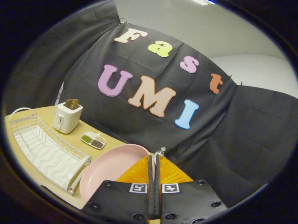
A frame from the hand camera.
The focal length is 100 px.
the small divided dish @ (94, 140) distance from viewpoint	23.4 inches
camera depth of the point at (109, 84)	34.0 inches
camera range to the point at (129, 128)	36.1 inches
the point at (128, 175) depth from viewpoint	3.5 inches
relative depth the point at (117, 123) wrt the point at (137, 179)	32.4 inches
the point at (199, 86) depth from viewpoint	37.5 inches
camera depth of the point at (144, 104)	35.7 inches
